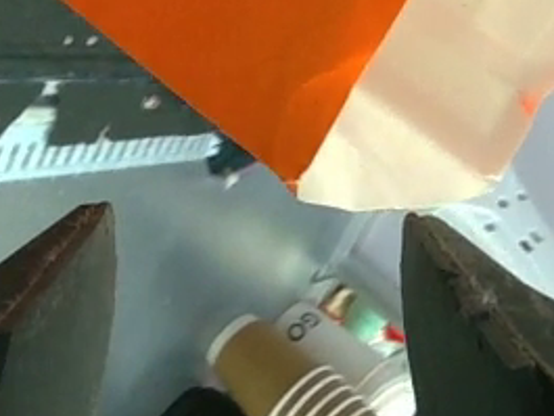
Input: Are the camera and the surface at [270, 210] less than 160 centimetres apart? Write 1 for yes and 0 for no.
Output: 1
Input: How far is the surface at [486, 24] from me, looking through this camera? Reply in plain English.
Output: The surface at [486, 24] is at a depth of 23 centimetres.
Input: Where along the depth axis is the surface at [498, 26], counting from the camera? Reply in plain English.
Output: The distance between the camera and the surface at [498, 26] comes out to 23 centimetres.
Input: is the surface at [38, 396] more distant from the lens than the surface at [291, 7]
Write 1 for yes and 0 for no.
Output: 0
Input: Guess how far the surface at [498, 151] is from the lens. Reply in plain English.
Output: The distance between the lens and the surface at [498, 151] is 23 centimetres.
